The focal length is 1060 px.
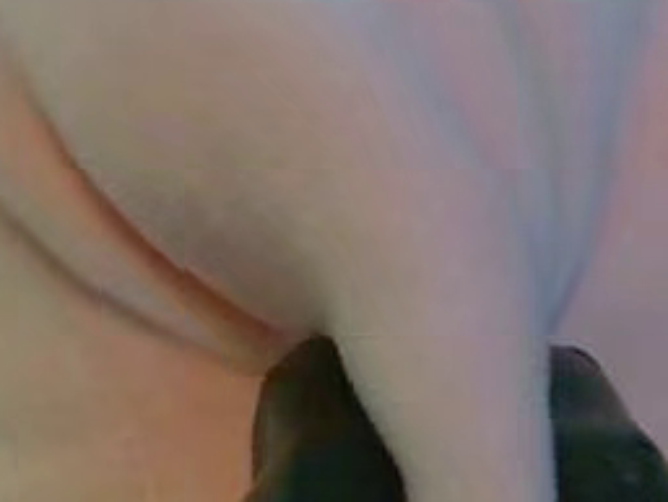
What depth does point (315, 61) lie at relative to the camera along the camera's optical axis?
3.35 inches

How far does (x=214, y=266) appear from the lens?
91 mm

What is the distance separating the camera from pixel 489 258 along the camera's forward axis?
2.99 inches

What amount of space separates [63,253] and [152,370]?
18 mm

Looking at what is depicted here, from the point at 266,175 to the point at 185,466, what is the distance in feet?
0.11

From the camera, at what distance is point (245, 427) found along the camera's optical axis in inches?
3.78

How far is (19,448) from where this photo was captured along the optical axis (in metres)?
0.12

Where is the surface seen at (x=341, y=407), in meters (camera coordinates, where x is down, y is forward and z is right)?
(0.010, 0.070, 0.001)

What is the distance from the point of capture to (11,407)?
120mm

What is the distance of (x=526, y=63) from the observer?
106 millimetres

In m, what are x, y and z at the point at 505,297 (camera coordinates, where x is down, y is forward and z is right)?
(0.003, 0.074, 0.012)

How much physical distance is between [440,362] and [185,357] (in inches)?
1.61

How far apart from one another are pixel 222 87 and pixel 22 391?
4.9 cm

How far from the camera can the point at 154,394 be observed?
4.10 inches

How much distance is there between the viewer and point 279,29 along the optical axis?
0.09 metres

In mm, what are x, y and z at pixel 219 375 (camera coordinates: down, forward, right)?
(12, 100, -11)
